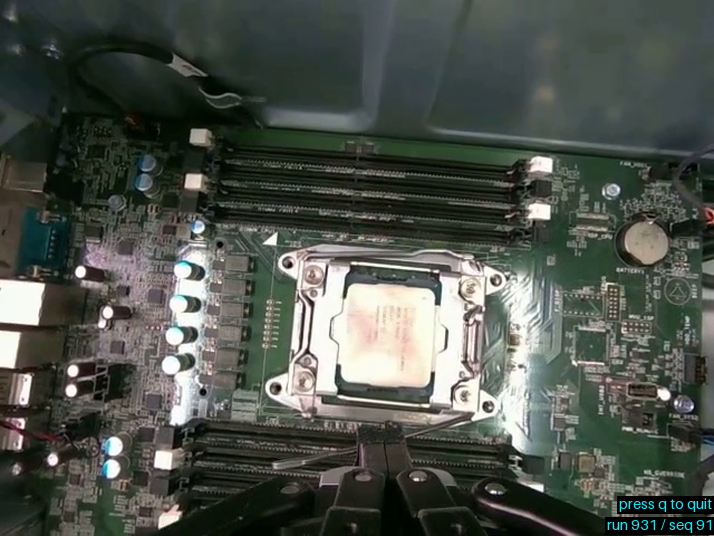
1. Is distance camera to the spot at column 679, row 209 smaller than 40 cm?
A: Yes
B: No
A: Yes
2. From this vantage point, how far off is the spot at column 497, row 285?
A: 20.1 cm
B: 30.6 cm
A: 20.1 cm
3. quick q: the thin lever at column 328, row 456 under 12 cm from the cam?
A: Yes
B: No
B: No
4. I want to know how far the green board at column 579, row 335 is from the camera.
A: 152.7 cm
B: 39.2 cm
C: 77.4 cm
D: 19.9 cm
D: 19.9 cm
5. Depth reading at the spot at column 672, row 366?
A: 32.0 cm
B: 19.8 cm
B: 19.8 cm
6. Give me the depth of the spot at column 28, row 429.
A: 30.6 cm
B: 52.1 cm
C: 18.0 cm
C: 18.0 cm
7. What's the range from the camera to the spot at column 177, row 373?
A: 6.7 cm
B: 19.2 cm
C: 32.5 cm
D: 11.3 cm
B: 19.2 cm
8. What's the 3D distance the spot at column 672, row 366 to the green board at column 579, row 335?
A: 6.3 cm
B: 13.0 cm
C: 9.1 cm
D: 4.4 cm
D: 4.4 cm
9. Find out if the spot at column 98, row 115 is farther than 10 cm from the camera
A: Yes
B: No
A: Yes
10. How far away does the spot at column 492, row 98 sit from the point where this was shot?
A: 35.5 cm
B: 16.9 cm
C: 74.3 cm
B: 16.9 cm
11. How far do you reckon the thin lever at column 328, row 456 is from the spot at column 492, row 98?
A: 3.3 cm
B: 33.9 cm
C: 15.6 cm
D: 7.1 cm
C: 15.6 cm
